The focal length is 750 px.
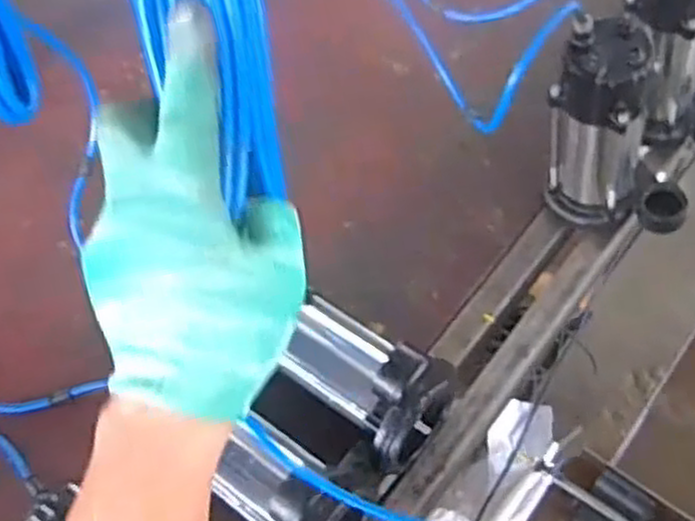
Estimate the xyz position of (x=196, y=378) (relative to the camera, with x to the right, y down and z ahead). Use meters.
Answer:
(-0.065, 0.054, 0.352)

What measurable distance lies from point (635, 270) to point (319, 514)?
1.061m

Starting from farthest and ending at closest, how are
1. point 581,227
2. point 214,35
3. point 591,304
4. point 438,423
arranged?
point 591,304 → point 581,227 → point 438,423 → point 214,35

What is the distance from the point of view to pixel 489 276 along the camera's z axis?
85.7 centimetres

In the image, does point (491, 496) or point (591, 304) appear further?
point (591, 304)

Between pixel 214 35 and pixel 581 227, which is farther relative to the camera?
pixel 581 227

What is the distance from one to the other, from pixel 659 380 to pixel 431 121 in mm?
434

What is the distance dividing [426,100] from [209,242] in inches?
27.21

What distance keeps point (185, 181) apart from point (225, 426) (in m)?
0.112

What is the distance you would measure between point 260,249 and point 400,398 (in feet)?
1.060

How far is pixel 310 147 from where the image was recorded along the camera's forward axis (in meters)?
0.934

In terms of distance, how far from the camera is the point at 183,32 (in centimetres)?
33.6

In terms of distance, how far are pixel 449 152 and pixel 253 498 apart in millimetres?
478

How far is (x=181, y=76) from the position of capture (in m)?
0.337

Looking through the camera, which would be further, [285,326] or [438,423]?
[438,423]

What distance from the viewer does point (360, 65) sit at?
3.359 ft

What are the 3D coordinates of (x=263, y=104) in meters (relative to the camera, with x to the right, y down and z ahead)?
(-0.037, -0.074, 0.383)

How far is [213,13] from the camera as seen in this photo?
1.116 feet

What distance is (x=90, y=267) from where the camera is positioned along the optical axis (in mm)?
379

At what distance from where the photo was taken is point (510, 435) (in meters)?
1.316

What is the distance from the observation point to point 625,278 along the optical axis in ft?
4.804

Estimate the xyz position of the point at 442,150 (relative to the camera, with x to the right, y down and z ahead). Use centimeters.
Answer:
(12.2, -13.5, 94.5)

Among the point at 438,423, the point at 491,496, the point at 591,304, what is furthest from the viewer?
the point at 591,304
